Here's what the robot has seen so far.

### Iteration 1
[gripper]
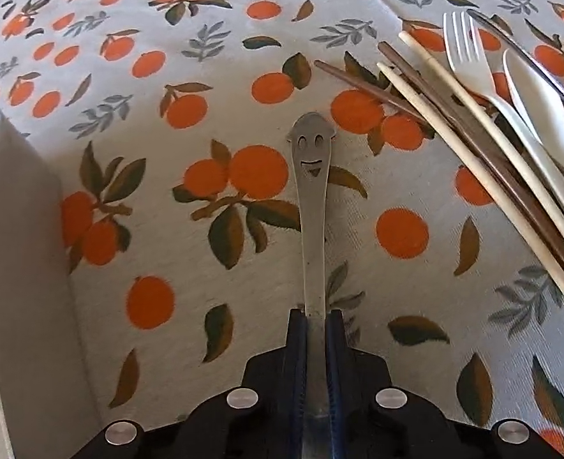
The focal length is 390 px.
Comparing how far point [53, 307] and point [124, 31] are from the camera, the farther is point [124, 31].
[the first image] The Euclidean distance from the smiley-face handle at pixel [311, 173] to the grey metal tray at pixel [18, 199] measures 11.8 cm.

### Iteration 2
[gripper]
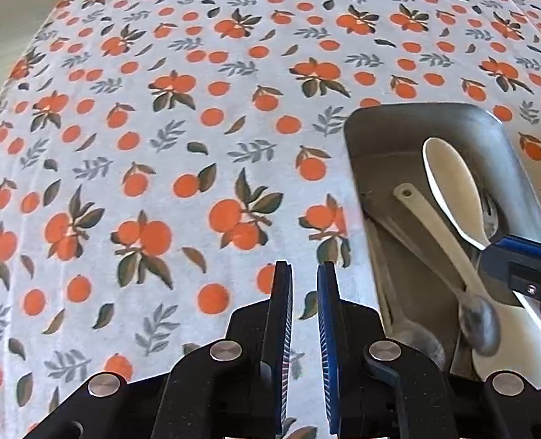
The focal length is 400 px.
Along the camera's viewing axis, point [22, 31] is 45.6 cm out.
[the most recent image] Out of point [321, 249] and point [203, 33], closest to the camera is point [321, 249].

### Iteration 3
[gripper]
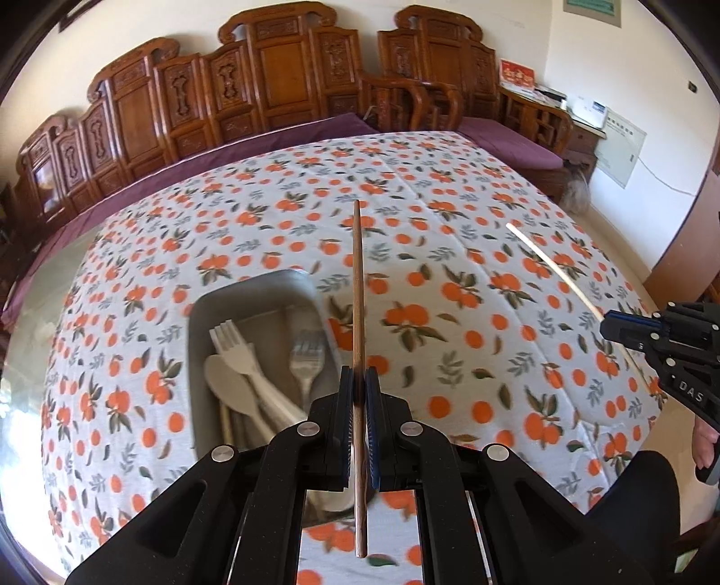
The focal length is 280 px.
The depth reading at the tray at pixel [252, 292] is 25.3 cm.
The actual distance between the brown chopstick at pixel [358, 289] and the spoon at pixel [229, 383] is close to 14.5 cm.
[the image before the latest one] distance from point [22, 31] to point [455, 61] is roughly 58.9 cm
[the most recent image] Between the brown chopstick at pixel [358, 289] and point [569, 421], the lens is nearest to the brown chopstick at pixel [358, 289].
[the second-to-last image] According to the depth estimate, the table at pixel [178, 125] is 33.1 cm from the camera.
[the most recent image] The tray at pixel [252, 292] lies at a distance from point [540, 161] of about 114.9 cm.
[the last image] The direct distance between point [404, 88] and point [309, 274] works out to 75.2 cm.
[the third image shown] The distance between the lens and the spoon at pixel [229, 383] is 21.2 cm.
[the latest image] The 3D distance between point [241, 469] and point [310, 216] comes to 36.5 cm.
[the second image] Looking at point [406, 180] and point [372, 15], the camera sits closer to point [406, 180].
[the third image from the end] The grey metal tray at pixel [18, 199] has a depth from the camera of 12.5 cm.
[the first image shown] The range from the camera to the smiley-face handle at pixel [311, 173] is 15.6 cm.
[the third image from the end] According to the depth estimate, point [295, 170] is 15.8 cm from the camera.
